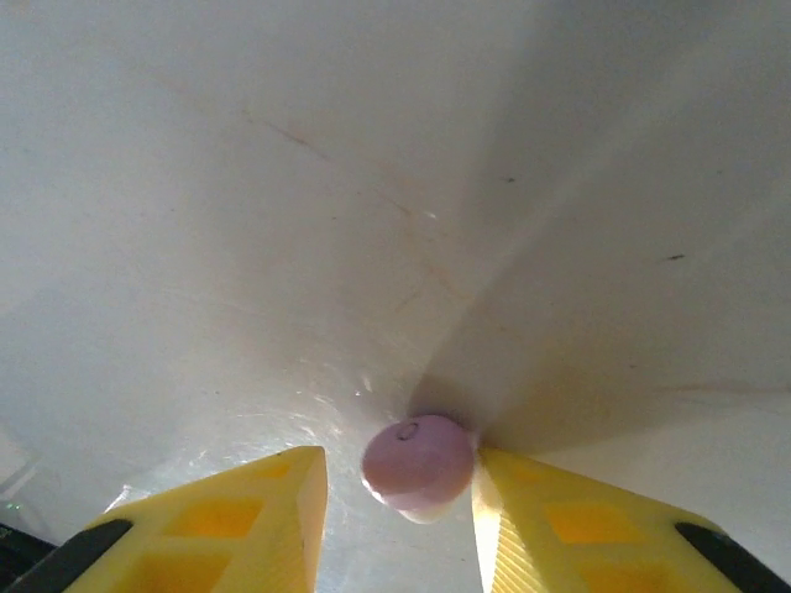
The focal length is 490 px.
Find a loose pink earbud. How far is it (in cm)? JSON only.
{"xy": [419, 462], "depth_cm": 8.6}
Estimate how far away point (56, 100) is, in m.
0.07
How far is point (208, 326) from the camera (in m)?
0.10
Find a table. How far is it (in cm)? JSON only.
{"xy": [247, 184], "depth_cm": 7.1}
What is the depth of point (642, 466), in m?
0.08
